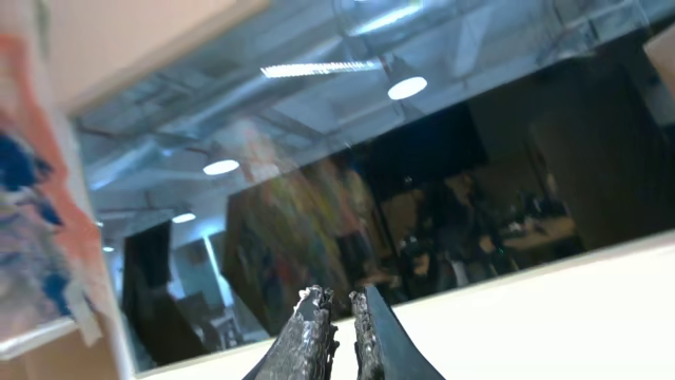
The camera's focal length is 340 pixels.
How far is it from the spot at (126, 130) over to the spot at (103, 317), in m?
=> Approximately 0.734 m.
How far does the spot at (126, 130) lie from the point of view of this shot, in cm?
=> Approximately 139.5 cm.
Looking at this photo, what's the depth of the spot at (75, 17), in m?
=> Approximately 1.112 m.
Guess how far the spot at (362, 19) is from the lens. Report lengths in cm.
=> Approximately 128.3 cm.
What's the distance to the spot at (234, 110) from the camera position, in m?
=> Approximately 1.384 m.
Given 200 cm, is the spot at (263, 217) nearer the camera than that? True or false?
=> True.
